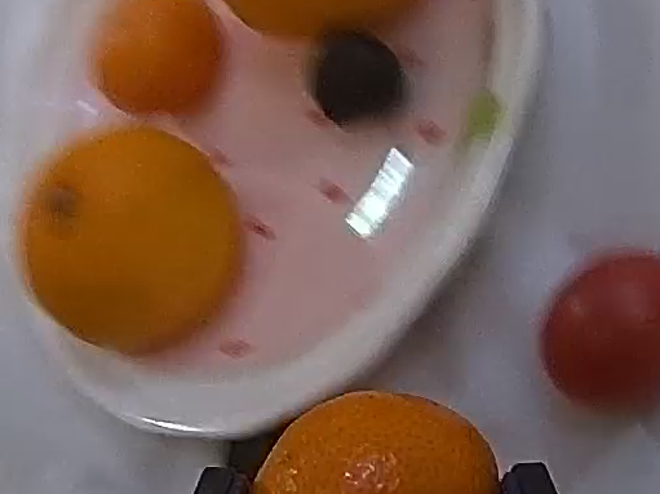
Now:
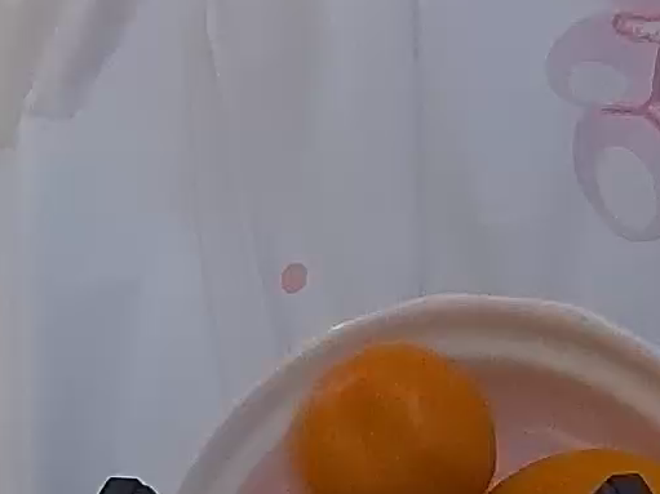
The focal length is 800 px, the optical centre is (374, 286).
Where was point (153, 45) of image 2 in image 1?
out of view
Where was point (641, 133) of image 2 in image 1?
out of view
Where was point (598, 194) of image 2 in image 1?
out of view
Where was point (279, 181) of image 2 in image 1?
out of view
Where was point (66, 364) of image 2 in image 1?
out of view
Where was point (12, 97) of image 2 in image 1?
out of view
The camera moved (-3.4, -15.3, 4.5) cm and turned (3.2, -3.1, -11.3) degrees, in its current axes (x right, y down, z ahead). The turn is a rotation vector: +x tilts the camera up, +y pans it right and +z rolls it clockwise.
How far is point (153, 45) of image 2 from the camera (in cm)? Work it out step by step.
In image 1: out of view, so can't triangulate
Estimated depth ≈ 33.3 cm
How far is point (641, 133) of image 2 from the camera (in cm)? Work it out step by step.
In image 1: out of view, so can't triangulate
Estimated depth ≈ 19.9 cm
